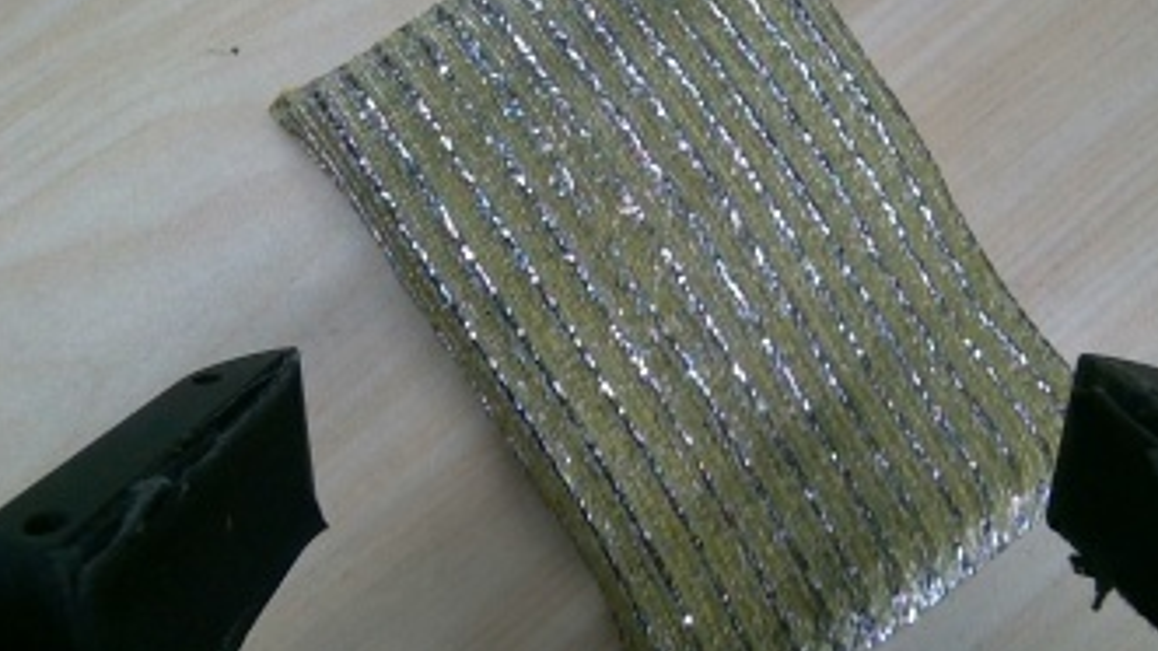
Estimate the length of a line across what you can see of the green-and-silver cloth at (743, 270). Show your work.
True size: about 8.8 cm
Opposite edges: (497, 419), (928, 159)
Size in pixels = sqrt((928 - 497)^2 + (419 - 159)^2) = 503 px
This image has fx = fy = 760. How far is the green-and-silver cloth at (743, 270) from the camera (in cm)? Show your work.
Depth = focal length * true size / size in pixels = 760 * 8.8 / 503 = 13.3 cm
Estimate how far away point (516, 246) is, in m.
0.126
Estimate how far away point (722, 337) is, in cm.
12.7
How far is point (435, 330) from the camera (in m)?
0.131
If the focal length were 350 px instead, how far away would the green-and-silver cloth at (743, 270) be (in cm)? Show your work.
Depth = focal length * true size / size in pixels = 350 * 8.8 / 503 = 6.1 cm
